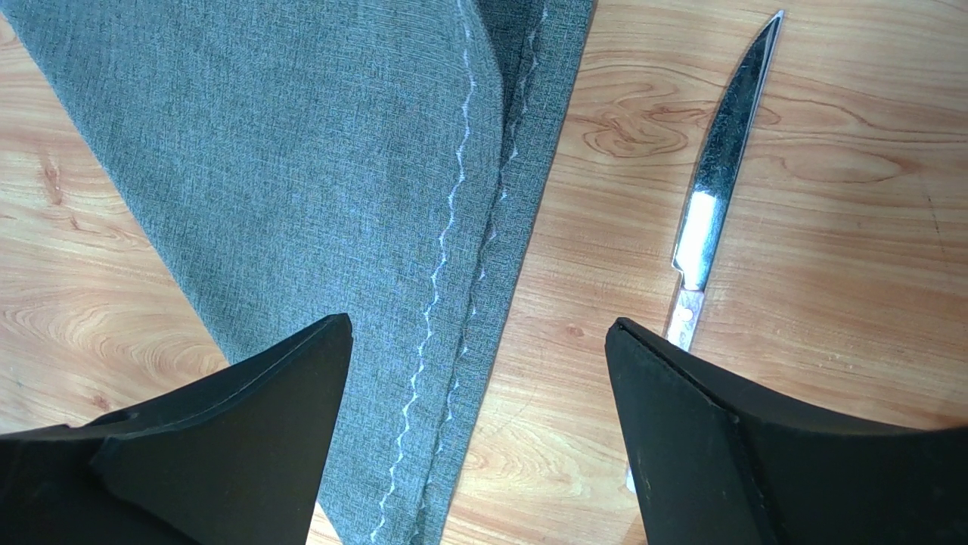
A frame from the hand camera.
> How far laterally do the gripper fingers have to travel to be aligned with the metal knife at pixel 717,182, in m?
Right: 0.108 m
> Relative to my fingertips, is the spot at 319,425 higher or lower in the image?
Lower
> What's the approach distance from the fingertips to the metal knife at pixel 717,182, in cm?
8.8 cm
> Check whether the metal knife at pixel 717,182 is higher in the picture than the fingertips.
Yes
